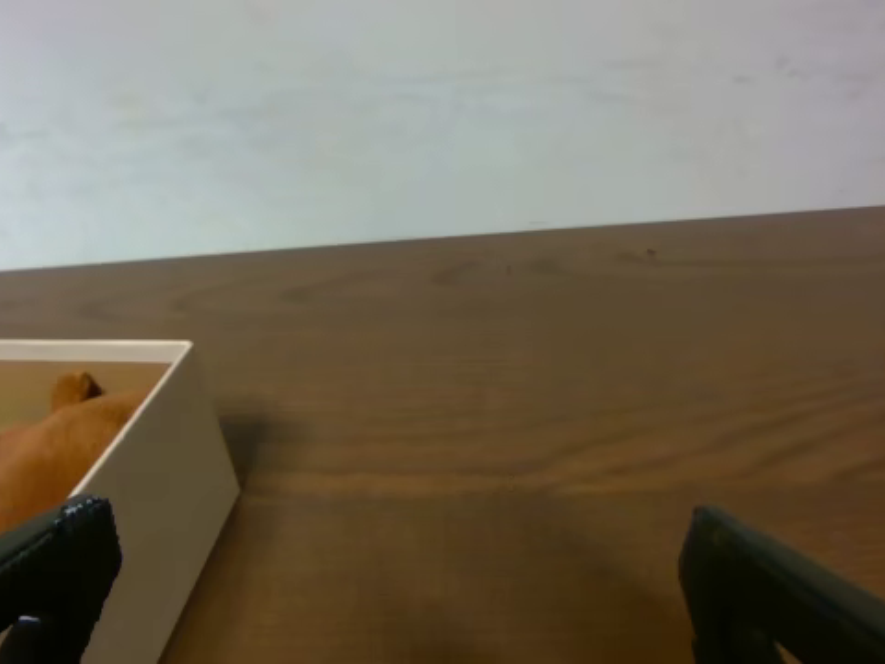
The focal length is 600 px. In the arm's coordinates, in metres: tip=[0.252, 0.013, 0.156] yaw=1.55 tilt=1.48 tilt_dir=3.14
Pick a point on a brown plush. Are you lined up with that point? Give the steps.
Brown plush: at (17, 476)
Going straight down, the gripper lands: below the picture
Gap right in the picture: about -0.174 m
Gap up in the picture: about 0.121 m
Picture right, in the arm's axes = (cos(yaw), sin(yaw)) = (cos(1.55), sin(1.55)) = (0.021, 1.000)
Picture up, in the arm's axes = (-sin(yaw), cos(yaw)) = (-1.000, 0.021)
Move = gap right * picture right + gap up * picture up = -0.174 * (0.021, 1.000) + 0.121 * (-1.000, 0.021) = (-0.125, -0.171) m
New position = tip + move = (0.252, 0.013) + (-0.125, -0.171) = (0.127, -0.158) m
Distance to move = sqrt((-0.125)^2 + (-0.171)^2) = 0.212 m
Lined up (within 0.02 m)? 0.212 >= 0.02, so no
